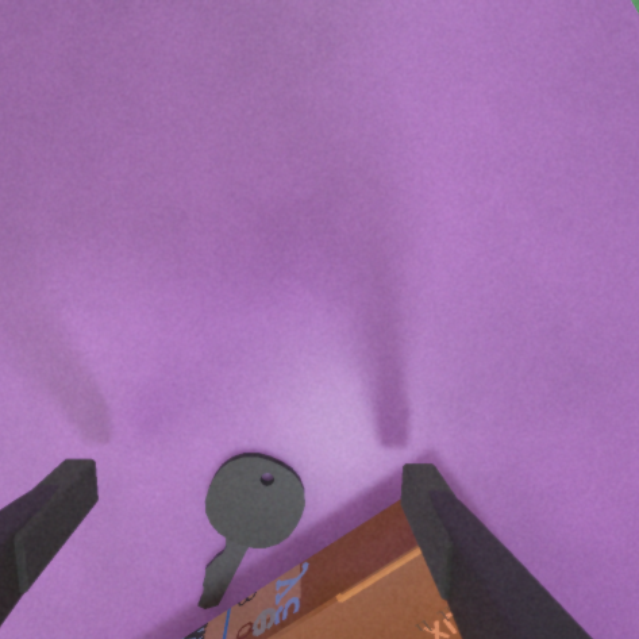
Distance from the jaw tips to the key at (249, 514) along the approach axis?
1.4cm.
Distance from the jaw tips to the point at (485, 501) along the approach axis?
1.7cm.
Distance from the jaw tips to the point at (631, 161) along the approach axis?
1.6cm.
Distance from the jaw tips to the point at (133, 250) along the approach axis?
1.6cm.
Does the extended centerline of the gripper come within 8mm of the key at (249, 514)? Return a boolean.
False
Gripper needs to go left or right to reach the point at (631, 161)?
Right.
